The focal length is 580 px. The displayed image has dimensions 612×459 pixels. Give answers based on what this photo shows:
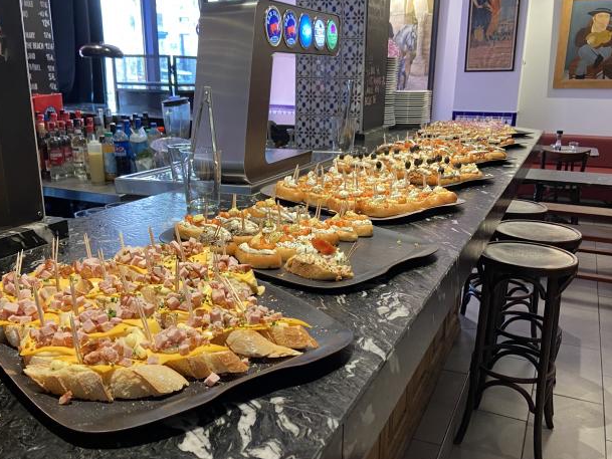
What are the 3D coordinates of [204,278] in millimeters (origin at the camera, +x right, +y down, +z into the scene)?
(-261, 127, 1488)

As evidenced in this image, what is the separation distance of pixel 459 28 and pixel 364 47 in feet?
15.5

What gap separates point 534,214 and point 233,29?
2409mm

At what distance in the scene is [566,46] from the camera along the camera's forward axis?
29.1 ft

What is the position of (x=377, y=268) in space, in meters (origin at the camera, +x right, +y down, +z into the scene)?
(0.21, 0.12, 1.73)

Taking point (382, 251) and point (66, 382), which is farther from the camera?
point (382, 251)

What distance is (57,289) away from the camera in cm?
137

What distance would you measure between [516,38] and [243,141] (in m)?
7.08

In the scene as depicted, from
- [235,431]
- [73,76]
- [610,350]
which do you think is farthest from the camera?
[73,76]

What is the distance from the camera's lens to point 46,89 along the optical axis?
7602 millimetres

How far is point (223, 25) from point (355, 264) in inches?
71.8

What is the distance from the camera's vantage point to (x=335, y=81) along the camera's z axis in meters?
5.34

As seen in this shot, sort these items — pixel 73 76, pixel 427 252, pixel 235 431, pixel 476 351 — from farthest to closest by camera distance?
pixel 73 76, pixel 476 351, pixel 427 252, pixel 235 431

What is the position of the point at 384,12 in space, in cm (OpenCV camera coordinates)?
(76, -211, 569)

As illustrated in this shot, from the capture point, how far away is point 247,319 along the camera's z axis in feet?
4.06

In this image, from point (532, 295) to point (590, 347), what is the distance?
0.84m

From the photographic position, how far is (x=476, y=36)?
8931 millimetres

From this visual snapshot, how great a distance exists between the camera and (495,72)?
9.02 metres

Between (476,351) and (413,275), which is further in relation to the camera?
(476,351)

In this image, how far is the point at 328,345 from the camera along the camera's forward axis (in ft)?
3.99

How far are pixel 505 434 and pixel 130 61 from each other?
8530mm

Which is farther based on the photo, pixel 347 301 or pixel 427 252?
pixel 427 252

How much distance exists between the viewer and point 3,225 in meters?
1.94
